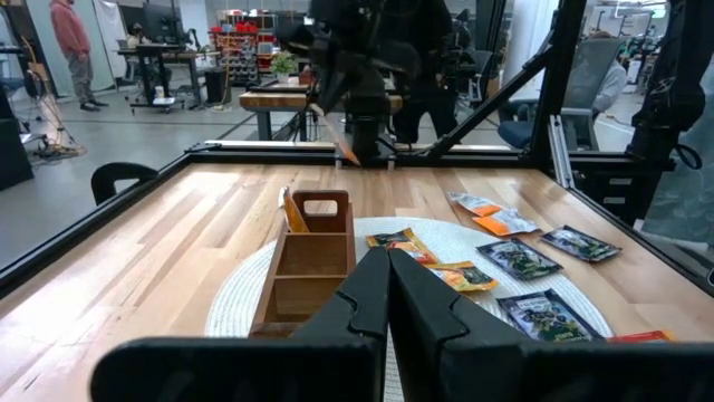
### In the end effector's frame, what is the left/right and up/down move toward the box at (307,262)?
Left by 2.6 inches / down by 5.2 inches.

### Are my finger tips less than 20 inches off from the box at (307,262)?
Yes.

